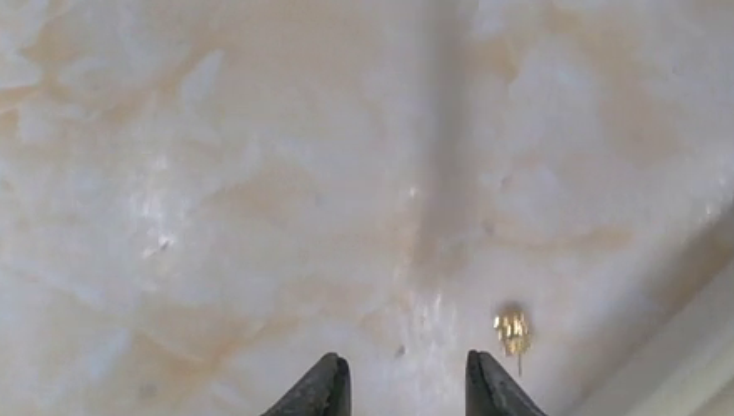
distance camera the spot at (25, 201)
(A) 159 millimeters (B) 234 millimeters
(B)
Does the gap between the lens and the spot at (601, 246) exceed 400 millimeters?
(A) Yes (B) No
(B)
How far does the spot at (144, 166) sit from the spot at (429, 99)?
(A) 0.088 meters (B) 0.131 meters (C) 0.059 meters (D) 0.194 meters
(A)
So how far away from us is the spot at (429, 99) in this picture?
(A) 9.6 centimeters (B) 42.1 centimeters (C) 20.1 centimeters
(C)
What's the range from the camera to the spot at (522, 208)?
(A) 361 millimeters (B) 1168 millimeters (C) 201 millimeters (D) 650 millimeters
(C)
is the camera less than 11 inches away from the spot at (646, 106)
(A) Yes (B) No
(A)
